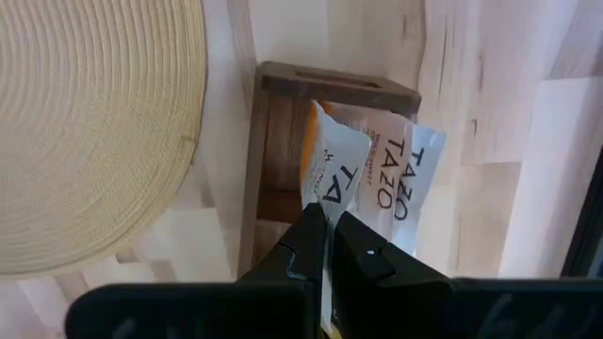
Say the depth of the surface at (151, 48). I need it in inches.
7in
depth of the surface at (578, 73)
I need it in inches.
7in
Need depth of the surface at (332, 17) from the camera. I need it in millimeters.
175mm
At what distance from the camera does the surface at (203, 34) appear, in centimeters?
18cm
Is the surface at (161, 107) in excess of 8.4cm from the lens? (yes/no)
Yes
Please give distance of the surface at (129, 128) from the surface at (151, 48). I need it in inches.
2in
